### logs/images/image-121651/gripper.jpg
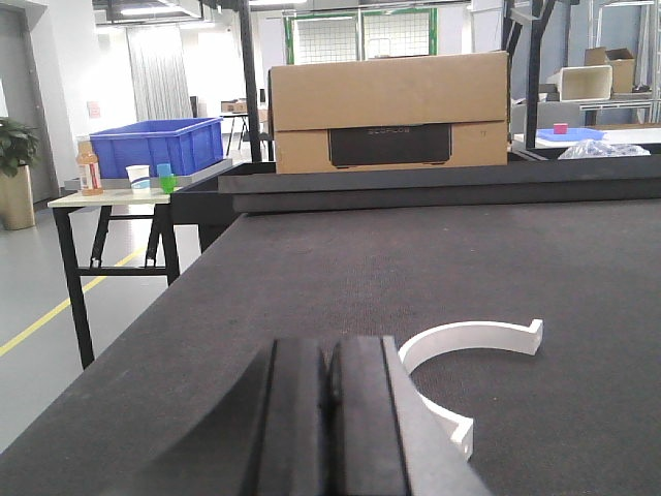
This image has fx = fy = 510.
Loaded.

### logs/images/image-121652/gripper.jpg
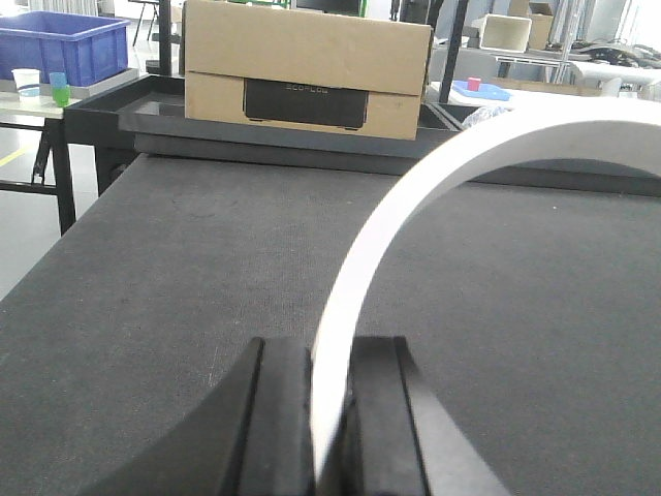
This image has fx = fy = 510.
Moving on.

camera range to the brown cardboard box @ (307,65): 96.5 cm
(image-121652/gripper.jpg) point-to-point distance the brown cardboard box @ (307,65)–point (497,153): 89.5 cm
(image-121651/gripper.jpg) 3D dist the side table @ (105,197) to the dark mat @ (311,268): 104.2 cm
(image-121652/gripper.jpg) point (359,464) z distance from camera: 7.2 cm
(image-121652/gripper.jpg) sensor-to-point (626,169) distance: 101.4 cm
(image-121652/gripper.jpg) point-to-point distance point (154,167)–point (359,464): 94.2 cm
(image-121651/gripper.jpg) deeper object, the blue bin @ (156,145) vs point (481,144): the blue bin @ (156,145)
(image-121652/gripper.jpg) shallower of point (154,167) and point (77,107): point (154,167)
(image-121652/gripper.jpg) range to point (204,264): 64.9 cm
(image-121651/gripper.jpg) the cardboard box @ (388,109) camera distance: 99.3 cm
